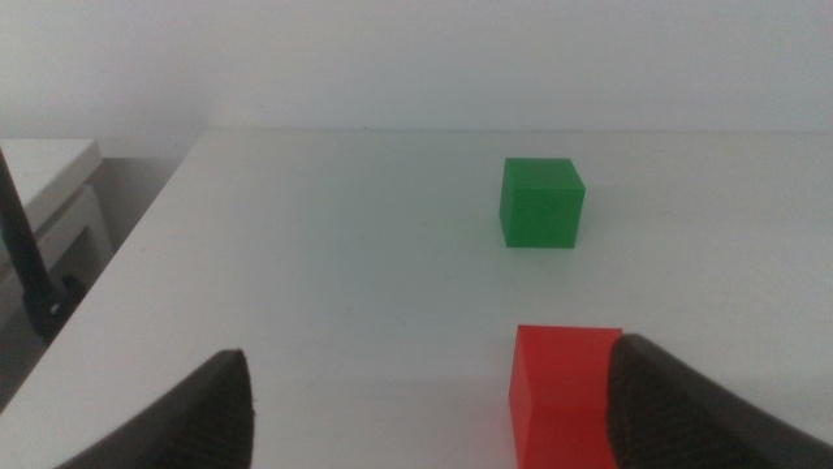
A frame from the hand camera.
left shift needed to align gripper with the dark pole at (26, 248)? Yep
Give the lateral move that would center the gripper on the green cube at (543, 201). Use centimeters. Right 9.0 centimeters
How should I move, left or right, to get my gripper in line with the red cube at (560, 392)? Right
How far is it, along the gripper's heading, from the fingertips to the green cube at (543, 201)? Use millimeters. Approx. 314 millimeters
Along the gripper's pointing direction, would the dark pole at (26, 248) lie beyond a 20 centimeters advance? Yep
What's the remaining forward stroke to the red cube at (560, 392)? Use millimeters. Approx. 107 millimeters
